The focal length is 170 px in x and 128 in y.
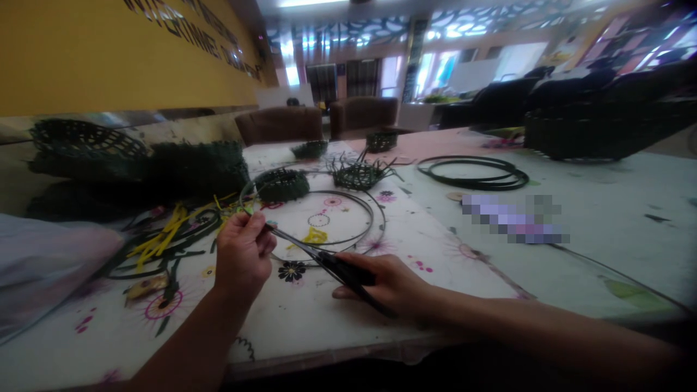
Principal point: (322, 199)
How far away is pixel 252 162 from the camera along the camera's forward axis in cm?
91.5

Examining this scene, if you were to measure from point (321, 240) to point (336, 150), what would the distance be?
0.773 metres

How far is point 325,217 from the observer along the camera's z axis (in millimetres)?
440

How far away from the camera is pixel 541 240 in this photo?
33.8 centimetres

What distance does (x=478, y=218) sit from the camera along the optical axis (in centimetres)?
42.2

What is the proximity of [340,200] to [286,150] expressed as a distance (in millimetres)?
702

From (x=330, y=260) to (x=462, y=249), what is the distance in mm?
271

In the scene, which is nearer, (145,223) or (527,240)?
(527,240)

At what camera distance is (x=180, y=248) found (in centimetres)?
39.6

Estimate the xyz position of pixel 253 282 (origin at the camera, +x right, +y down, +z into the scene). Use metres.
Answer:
(-0.079, 0.127, 0.195)

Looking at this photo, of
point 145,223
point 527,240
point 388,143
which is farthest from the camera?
point 388,143

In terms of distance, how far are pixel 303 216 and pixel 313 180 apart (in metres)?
0.244

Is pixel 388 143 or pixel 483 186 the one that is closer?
pixel 483 186

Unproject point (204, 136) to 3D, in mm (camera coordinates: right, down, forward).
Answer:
(-828, -590, 1195)

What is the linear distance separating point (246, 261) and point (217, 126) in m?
1.645

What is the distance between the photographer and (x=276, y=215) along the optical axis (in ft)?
1.555

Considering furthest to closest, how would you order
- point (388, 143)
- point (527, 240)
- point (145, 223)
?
point (388, 143) > point (145, 223) > point (527, 240)

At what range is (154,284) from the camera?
306 millimetres

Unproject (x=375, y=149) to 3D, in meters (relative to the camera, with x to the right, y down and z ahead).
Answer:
(0.273, -0.337, 0.861)

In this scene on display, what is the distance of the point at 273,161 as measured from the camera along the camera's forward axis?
89.2 cm

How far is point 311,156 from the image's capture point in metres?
0.870

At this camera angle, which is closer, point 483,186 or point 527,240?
point 527,240

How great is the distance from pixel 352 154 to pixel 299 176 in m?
0.477
